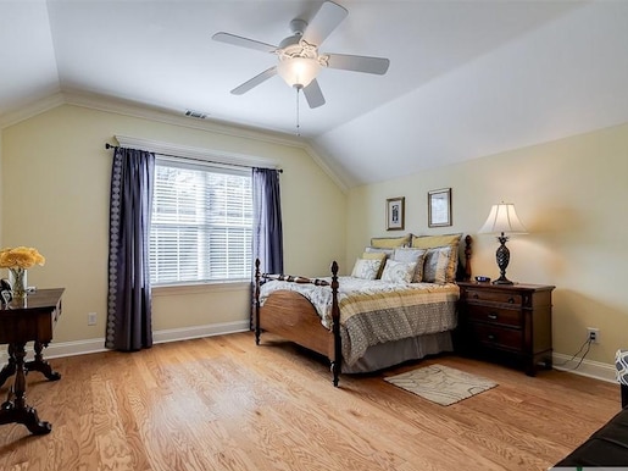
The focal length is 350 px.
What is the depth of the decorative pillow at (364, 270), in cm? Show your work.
Endpoints: (352, 269), (380, 269)
Real size ≈ 33.8 cm
Apparent size = 380 − 352 = 28 px
Depth = focal length × real size ÷ apparent size = 350 × 33.8 ÷ 28 = 422.5 cm
